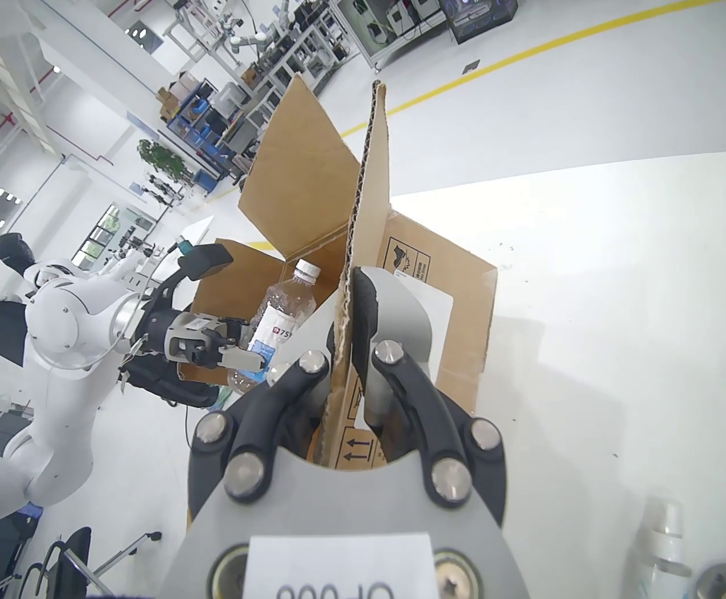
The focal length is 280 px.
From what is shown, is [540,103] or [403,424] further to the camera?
[540,103]

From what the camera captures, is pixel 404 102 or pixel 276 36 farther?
pixel 276 36

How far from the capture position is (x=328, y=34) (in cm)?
427.1

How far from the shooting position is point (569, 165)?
1.104 metres

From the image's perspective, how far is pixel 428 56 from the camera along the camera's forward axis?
2.400 m

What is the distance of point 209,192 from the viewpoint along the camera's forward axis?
20.286ft

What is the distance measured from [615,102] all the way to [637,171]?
4.008 ft

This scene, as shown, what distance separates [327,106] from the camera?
3.712 m

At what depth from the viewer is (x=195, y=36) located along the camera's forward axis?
3882 millimetres

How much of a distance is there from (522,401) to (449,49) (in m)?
3.017

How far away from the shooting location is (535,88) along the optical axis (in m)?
1.406

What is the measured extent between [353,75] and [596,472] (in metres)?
4.719

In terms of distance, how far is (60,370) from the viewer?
31.0 centimetres

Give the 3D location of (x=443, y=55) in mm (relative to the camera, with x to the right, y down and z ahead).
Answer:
(701, -2137, 2230)

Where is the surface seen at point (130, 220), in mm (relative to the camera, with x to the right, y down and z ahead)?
(-5349, -1799, 5878)

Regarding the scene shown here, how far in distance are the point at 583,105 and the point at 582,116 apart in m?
0.082

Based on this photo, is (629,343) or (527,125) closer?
(629,343)
